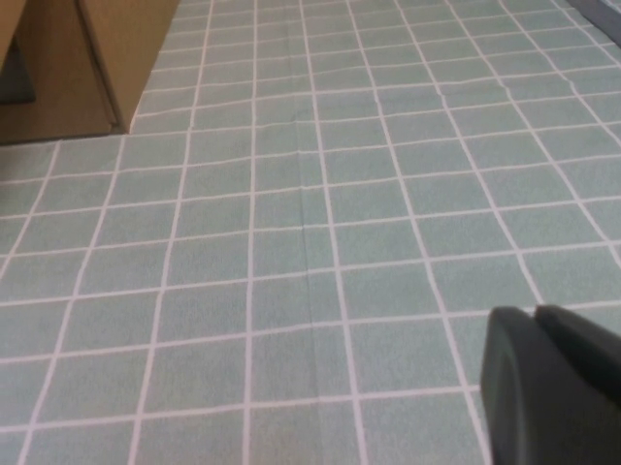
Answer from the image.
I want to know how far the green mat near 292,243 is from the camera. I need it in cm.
~34.2 centimeters
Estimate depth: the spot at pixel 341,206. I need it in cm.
~36.4 centimeters
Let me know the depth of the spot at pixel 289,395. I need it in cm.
~26.3 centimeters
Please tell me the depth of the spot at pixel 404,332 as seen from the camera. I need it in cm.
~28.5 centimeters
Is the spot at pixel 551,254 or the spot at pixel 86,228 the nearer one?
The spot at pixel 551,254
